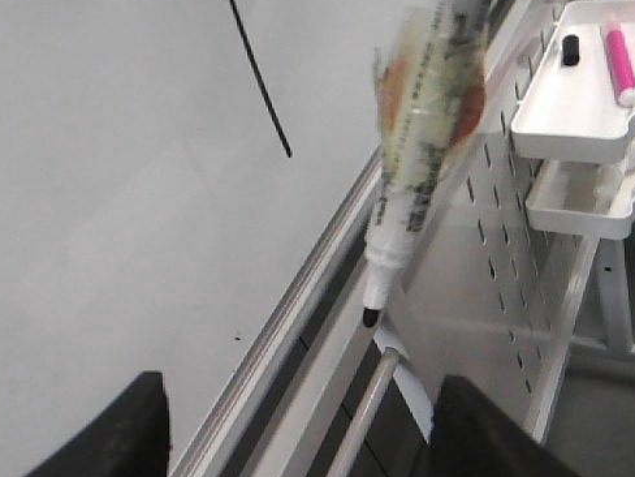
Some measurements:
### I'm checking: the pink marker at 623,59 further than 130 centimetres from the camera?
No.

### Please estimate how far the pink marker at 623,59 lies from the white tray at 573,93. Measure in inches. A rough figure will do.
Approximately 2 inches.

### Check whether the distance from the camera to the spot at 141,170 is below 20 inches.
Yes.

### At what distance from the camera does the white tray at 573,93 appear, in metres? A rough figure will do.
0.55 metres from the camera.

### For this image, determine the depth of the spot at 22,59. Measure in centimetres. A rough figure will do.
Maybe 23 centimetres.

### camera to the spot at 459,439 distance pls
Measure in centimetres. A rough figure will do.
That's 10 centimetres.

